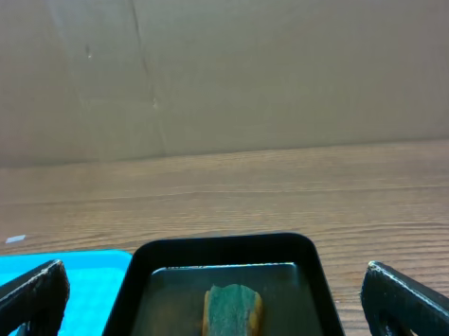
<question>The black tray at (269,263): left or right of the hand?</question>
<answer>right</answer>
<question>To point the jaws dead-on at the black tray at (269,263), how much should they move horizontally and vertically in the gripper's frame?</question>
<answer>6.1 centimeters right, 16.9 centimeters down</answer>
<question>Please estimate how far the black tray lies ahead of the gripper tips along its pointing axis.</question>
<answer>roughly 19.2 centimeters</answer>
